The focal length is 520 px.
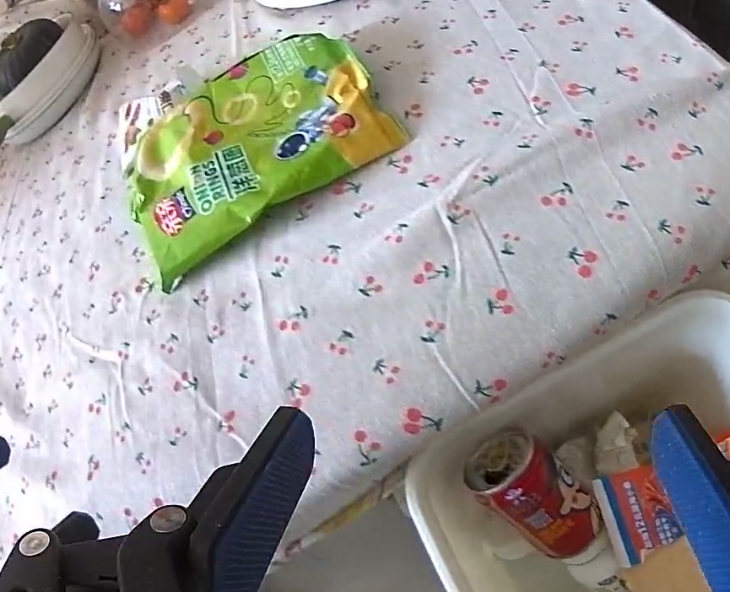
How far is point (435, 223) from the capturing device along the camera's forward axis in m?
0.265

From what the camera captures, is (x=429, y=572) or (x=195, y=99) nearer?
(x=195, y=99)

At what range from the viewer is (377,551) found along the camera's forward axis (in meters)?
0.505

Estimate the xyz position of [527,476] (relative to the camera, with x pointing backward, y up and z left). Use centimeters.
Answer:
(-25.7, -9.8, -8.3)

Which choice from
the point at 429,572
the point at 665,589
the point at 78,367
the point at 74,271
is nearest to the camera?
the point at 665,589

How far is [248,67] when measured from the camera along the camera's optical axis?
348 mm

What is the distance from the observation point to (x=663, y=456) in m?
0.093

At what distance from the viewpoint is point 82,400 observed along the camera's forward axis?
31.0cm

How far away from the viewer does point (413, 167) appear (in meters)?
0.293

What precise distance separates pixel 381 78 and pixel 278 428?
0.958 feet

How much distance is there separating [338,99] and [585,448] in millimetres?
279

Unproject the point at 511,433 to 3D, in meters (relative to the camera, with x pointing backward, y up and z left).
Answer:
(-0.282, -0.080, -0.082)

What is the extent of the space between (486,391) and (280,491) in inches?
5.79

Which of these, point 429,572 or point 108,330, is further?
point 429,572

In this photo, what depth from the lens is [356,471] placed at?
236mm

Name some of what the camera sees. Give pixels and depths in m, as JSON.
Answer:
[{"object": "red can", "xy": [537, 492], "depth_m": 0.258}, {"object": "white trash bin", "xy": [651, 526], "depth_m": 0.278}]

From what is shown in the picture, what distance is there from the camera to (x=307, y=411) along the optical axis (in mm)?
251

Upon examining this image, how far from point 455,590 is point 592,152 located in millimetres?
243
